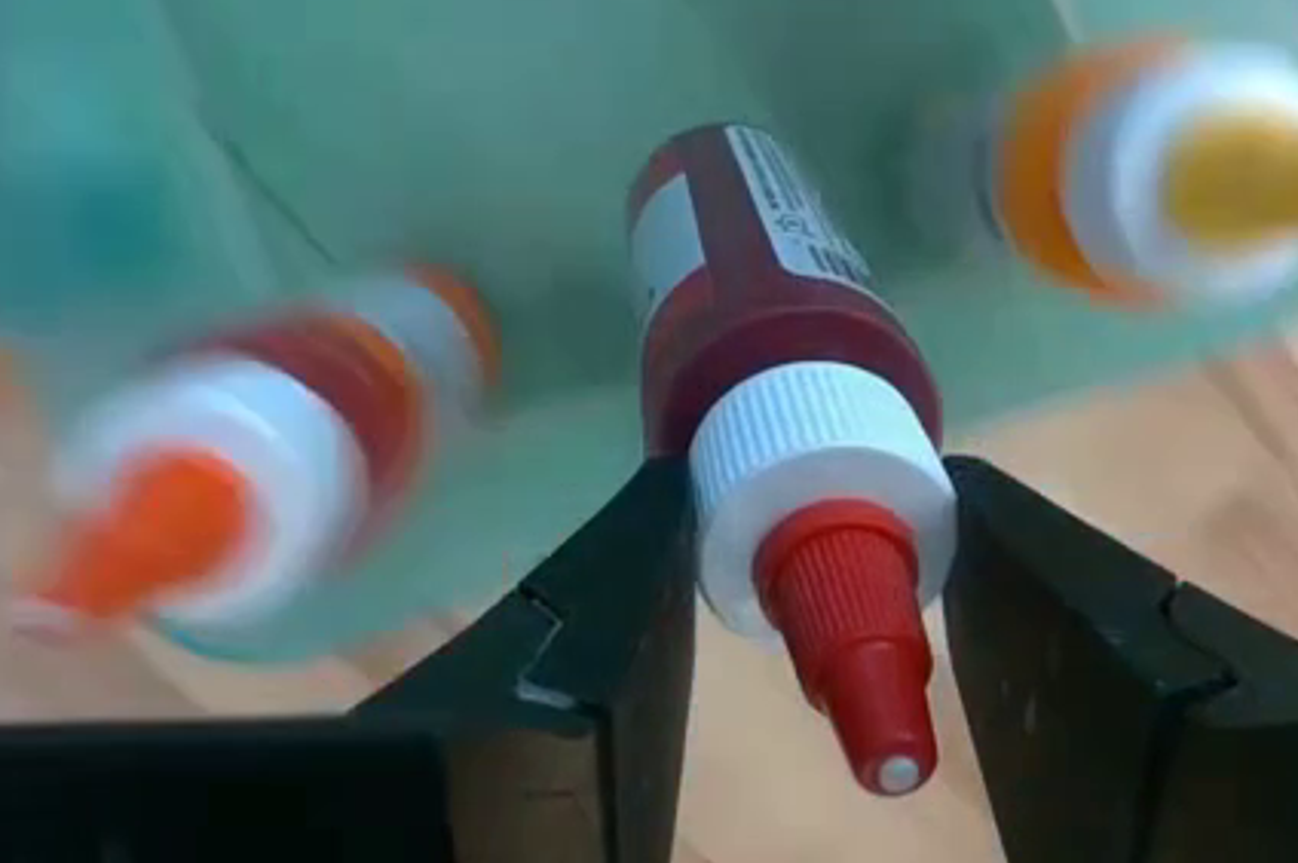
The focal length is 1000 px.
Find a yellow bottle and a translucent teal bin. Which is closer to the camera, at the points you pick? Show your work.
Yellow bottle: pixel (1170, 175), depth: about 10.8 cm
Translucent teal bin: pixel (295, 41), depth: about 19.2 cm
Depths: 10.8 < 19.2
Answer: yellow bottle
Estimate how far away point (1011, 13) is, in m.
0.20
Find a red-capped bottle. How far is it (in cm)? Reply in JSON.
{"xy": [791, 390], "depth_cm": 10.0}
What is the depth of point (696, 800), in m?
0.23
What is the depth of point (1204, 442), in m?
0.22
